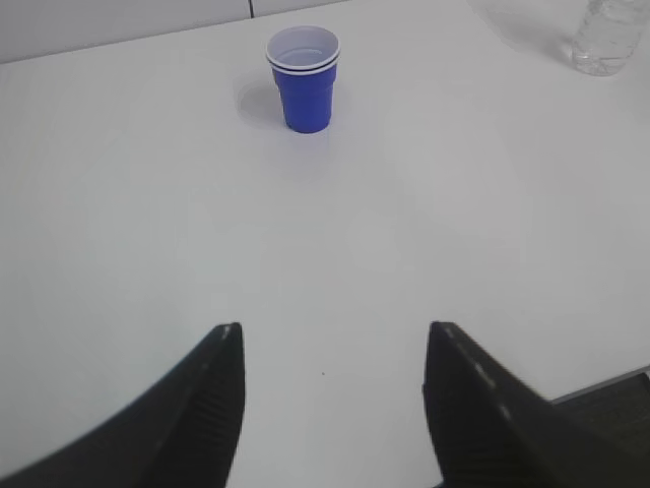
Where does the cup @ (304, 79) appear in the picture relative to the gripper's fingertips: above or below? Above.
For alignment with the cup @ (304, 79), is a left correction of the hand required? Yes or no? Yes.
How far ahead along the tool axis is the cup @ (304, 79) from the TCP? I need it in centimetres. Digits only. 38.6
